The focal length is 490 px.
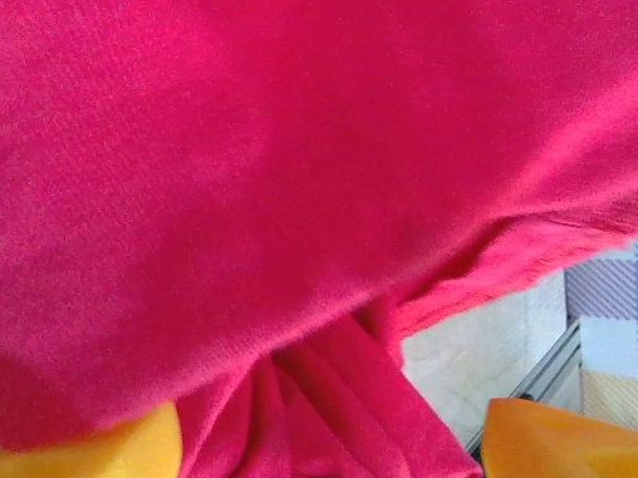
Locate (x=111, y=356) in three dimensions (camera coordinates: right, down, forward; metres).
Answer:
(-0.033, 0.019, 0.079)

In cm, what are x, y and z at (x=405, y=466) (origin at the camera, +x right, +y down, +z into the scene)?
(3.2, 8.4, 18.0)

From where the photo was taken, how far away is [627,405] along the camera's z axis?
0.71 m

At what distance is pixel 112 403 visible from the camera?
7.9 centimetres

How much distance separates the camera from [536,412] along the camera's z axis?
0.08 metres

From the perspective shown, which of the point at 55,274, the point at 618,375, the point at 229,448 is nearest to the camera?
the point at 55,274

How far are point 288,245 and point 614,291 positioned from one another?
2.405 feet

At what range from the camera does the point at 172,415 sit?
0.09 m

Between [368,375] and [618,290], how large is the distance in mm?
631

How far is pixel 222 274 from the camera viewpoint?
0.08 m

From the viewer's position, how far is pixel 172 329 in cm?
8.1

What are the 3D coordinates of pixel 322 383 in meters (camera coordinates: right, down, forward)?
(0.001, 0.052, 0.178)

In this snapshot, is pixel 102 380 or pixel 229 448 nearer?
pixel 102 380

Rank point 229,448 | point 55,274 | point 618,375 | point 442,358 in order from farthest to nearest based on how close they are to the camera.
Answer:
point 618,375 > point 442,358 > point 229,448 > point 55,274

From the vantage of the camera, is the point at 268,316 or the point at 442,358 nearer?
the point at 268,316

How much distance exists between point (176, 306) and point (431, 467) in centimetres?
15.2

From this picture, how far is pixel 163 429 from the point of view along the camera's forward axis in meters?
0.09

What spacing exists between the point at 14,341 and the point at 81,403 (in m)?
0.01

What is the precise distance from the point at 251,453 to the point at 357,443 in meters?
0.04

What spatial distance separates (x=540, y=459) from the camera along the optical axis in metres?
0.07

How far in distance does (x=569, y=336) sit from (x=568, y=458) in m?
0.71

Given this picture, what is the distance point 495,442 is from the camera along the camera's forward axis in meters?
0.09

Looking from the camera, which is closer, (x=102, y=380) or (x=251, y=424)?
(x=102, y=380)
